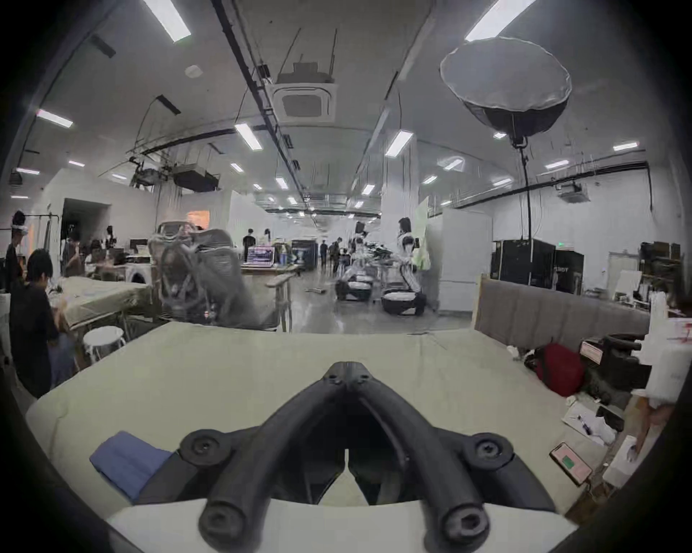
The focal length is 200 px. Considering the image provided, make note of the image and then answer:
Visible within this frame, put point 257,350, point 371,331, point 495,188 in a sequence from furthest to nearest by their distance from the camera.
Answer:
point 495,188 > point 371,331 > point 257,350

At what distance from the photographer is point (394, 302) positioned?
121.10 inches

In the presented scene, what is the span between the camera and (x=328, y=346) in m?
0.955

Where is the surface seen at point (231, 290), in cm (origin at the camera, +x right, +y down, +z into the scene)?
(-68.0, 7.6, 108.8)

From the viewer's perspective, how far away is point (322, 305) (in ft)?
11.927

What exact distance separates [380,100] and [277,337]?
211.01 inches

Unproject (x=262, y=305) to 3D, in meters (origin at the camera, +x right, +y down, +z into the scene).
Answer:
(-0.640, 0.215, 1.481)

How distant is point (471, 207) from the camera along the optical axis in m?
7.227

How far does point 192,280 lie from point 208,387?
1.285 m

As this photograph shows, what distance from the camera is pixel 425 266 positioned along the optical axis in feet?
11.844

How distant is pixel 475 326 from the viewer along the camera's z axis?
1.192 m

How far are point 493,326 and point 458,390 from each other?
655 mm

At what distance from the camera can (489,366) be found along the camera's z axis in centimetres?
71.9

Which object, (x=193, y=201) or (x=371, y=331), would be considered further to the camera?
(x=193, y=201)

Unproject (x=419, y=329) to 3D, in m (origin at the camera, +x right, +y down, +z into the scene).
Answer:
(0.959, 0.694, 2.529)

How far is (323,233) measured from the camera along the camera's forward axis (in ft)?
25.102

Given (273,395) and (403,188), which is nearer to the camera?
(273,395)

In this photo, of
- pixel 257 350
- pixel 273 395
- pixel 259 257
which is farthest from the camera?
pixel 259 257

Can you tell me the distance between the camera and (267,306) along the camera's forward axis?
1462mm

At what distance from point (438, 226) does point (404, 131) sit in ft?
6.627

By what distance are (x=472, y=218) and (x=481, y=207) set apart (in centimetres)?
581.3

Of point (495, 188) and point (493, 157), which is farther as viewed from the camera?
point (495, 188)

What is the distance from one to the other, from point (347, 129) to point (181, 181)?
560.5 cm
